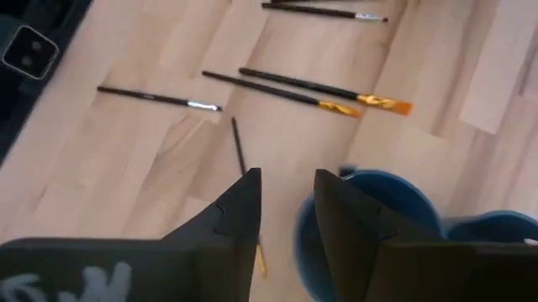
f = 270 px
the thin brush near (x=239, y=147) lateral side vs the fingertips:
Left.
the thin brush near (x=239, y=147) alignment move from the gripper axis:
3.9 cm left, then 3.9 cm down.
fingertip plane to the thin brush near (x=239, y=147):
17.1 cm.
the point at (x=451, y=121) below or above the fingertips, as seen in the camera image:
Above.
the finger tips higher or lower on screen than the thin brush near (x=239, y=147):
Lower.
